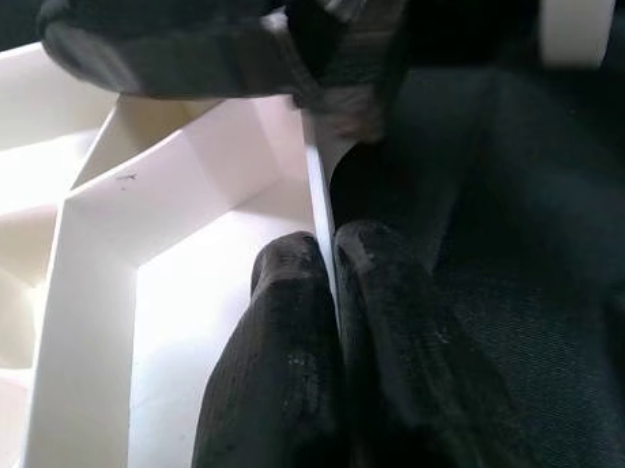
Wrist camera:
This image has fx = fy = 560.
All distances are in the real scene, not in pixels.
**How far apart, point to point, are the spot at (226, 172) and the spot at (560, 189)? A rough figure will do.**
roughly 0.10 metres

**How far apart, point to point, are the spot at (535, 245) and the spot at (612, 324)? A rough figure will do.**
roughly 0.03 metres

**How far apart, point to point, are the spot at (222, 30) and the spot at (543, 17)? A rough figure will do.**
roughly 0.06 metres

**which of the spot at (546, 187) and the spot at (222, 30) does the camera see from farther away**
The spot at (546, 187) is further away.

